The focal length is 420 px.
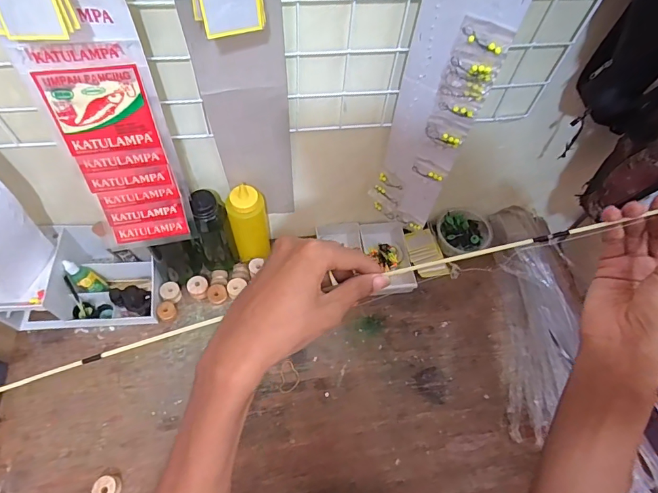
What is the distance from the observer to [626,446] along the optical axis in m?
0.323

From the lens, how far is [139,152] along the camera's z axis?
499 millimetres

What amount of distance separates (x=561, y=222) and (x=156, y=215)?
0.768 meters

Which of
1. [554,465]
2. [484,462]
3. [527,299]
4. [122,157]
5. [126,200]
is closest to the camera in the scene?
[554,465]

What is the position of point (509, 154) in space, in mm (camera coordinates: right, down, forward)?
(287, -146, 670)

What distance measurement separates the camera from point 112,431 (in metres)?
0.631

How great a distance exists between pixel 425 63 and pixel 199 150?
317 mm

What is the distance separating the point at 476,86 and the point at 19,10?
42.9cm

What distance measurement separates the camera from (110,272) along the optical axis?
738 mm

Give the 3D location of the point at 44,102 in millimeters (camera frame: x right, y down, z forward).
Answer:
(-297, -151, 440)

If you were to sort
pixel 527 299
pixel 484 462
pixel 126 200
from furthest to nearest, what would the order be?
pixel 527 299, pixel 484 462, pixel 126 200

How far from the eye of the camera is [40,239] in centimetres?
64.1

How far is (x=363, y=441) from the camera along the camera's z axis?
640mm

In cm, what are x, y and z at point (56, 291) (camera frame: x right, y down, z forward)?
(-43.1, 7.1, 66.2)

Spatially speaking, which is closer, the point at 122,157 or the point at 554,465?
the point at 554,465

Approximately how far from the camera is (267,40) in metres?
0.444

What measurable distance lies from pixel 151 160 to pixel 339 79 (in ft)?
0.827

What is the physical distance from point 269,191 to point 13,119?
344 mm

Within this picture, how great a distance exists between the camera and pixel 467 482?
62.4 centimetres

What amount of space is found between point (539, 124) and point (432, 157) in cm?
19.7

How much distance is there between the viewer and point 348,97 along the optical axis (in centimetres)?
54.4

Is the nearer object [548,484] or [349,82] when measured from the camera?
[548,484]

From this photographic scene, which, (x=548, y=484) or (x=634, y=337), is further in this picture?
(x=548, y=484)
